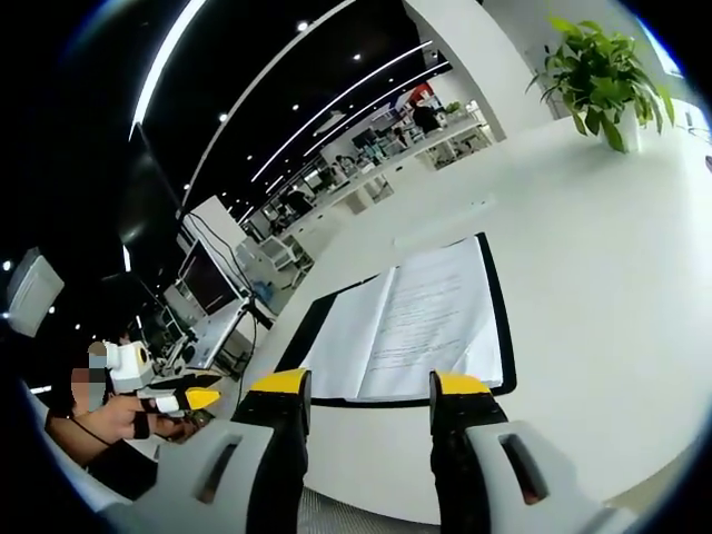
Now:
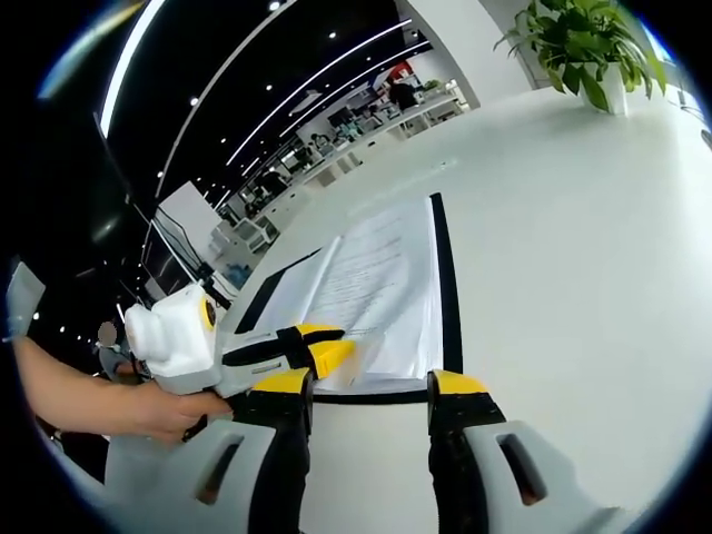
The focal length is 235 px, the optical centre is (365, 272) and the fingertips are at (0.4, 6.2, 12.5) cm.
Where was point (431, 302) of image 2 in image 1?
[491, 327]
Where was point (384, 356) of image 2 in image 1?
[469, 371]
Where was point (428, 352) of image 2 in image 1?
[494, 363]
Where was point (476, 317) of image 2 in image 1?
[530, 341]
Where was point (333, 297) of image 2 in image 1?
[401, 320]
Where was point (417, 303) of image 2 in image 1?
[484, 327]
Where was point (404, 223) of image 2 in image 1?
[457, 259]
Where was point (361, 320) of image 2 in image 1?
[433, 340]
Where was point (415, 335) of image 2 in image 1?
[490, 353]
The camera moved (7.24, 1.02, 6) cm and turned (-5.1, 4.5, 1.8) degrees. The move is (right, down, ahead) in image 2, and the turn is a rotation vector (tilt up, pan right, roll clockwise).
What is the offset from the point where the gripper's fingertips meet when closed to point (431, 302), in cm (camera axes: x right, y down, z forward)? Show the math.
Match in image 1: (491, 327)
Lens distortion: too large to triangulate
Estimated depth ≈ 20.1 cm
Right of the camera ≈ 5.8 cm
Down from the camera ≈ 2.6 cm
From the fingertips = (right, down, depth) - fingertips = (5.8, 2.6, 20.1) - (0.4, 6.2, 12.5) = (5.4, -3.6, 7.6) cm
Between the fingers? no
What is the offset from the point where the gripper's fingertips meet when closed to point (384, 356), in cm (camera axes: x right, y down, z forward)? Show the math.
Match in image 1: (469, 371)
Lens distortion: too large to triangulate
Estimated depth ≈ 18.4 cm
Right of the camera ≈ 1.5 cm
Down from the camera ≈ 6.9 cm
From the fingertips = (right, down, depth) - fingertips = (1.5, 6.9, 18.4) - (0.4, 6.2, 12.5) = (1.1, 0.7, 5.9) cm
Between the fingers? no
